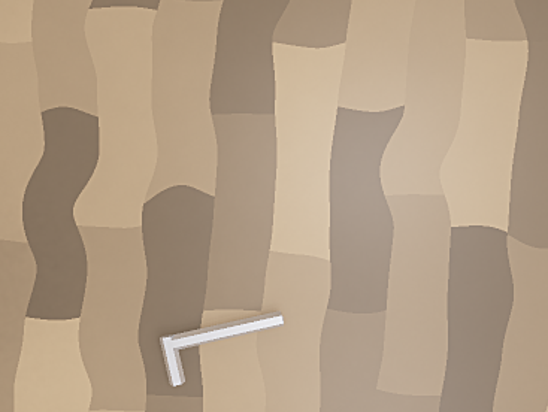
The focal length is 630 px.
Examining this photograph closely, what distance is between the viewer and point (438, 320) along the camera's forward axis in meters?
0.250

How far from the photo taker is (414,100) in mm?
250

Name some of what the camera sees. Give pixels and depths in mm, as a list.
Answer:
- hex key (209, 336): 236 mm

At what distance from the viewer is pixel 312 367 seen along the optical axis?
24.5 centimetres

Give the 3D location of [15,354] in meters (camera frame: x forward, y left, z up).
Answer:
(0.234, 0.100, -0.058)

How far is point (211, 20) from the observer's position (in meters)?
0.243

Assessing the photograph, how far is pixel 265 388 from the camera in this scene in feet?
0.798

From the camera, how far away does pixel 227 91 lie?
0.243 m

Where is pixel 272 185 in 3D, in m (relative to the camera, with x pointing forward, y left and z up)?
(0.244, 0.001, 0.008)

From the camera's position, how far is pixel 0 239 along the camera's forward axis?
234 millimetres

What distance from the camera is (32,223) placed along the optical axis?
0.235 m
